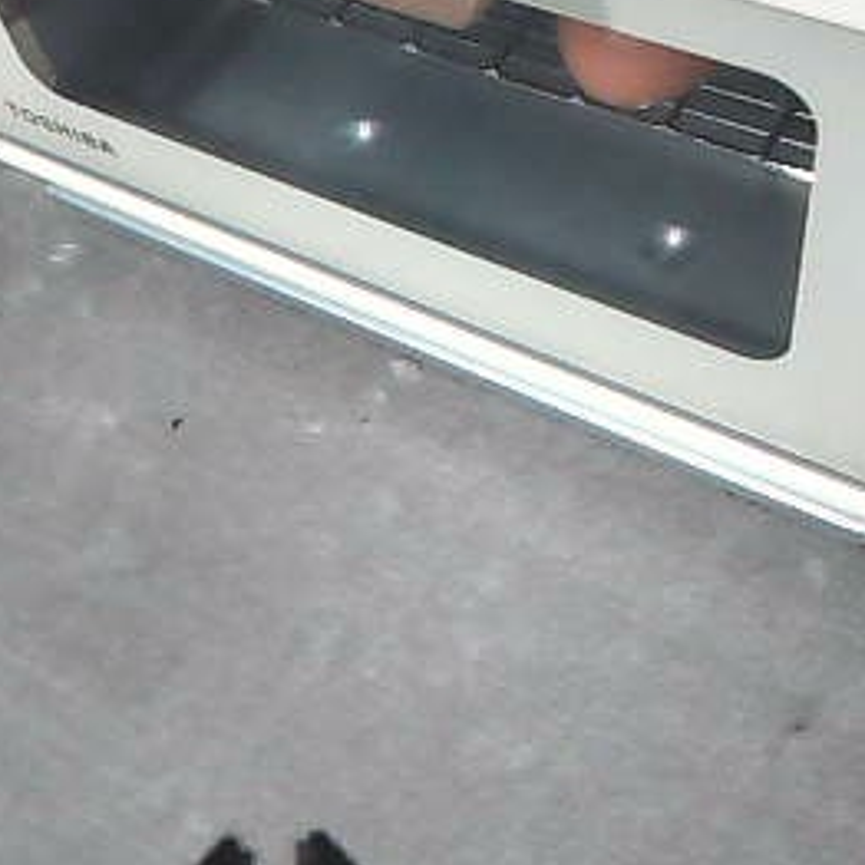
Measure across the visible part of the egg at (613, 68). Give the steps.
True size: about 2.5 cm
Edge pixels: (563, 54), (687, 90)
Apparent size = sqrt((687 - 563)^2 + (90 - 54)^2) = 129 px
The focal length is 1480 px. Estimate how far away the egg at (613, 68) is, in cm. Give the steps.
Distance = focal length * true size / apparent size = 1480 * 2.5 / 129 = 28.7 cm
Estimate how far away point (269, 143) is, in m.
0.44
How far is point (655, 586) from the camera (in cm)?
38.6
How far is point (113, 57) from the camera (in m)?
0.45
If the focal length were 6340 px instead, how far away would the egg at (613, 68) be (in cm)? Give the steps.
Distance = focal length * true size / apparent size = 6340 * 2.5 / 129 = 122.9 cm
